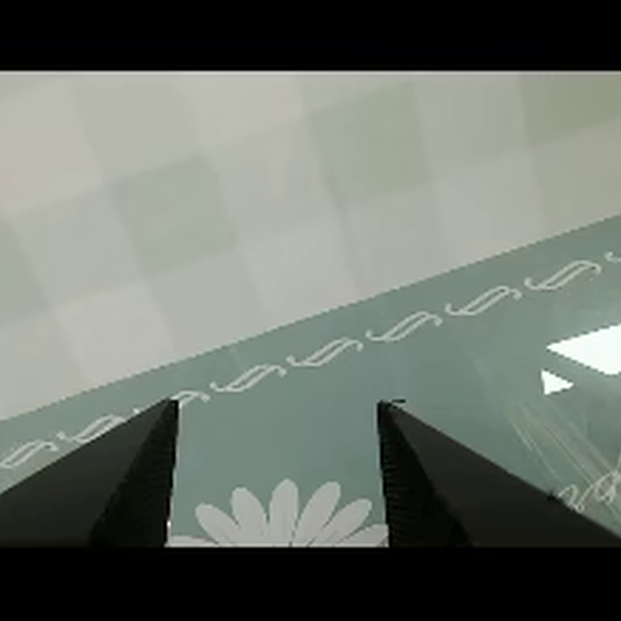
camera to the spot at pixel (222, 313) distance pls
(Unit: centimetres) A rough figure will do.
28 centimetres.
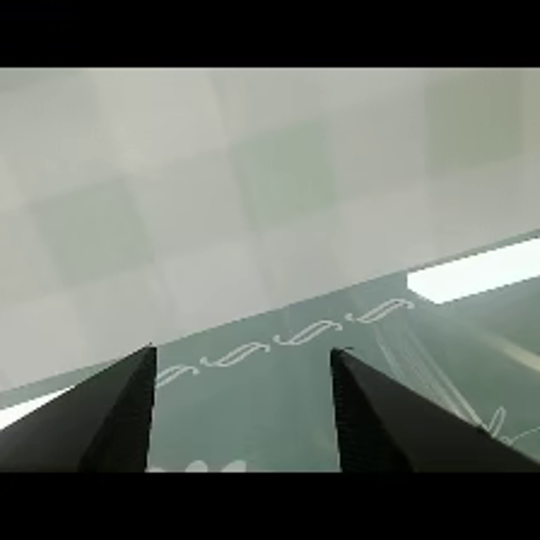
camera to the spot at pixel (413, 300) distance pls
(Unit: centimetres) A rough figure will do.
27 centimetres.
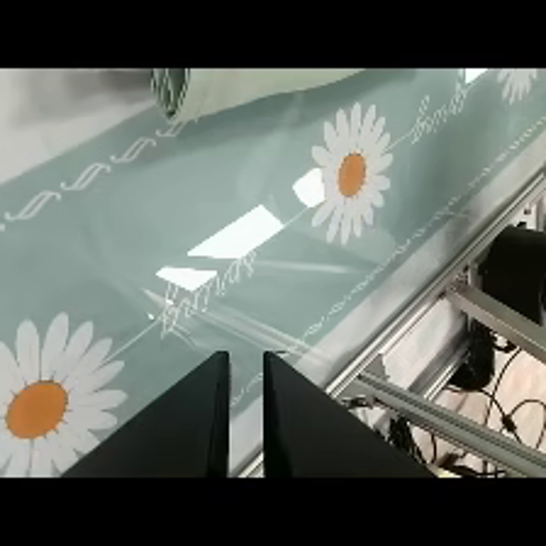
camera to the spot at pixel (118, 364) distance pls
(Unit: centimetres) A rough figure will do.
38 centimetres.
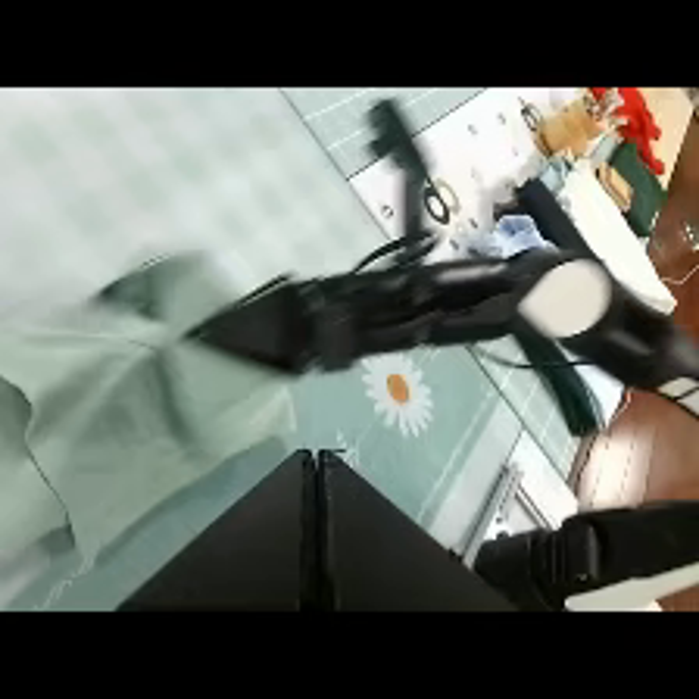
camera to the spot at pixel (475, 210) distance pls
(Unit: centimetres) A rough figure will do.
120 centimetres.
